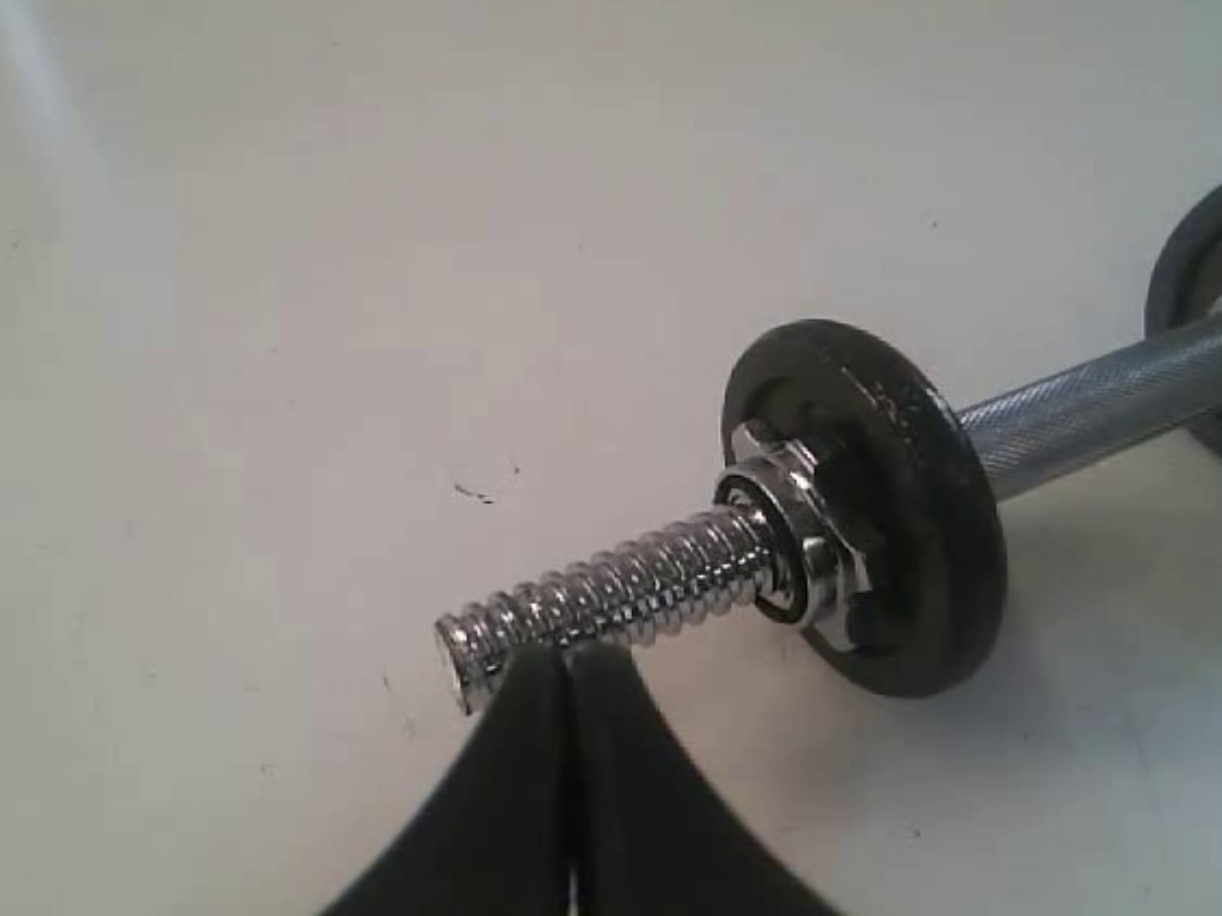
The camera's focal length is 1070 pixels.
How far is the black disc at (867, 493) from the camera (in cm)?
21.1
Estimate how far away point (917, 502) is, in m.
0.20
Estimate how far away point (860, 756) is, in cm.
23.4
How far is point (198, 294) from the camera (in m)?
0.38
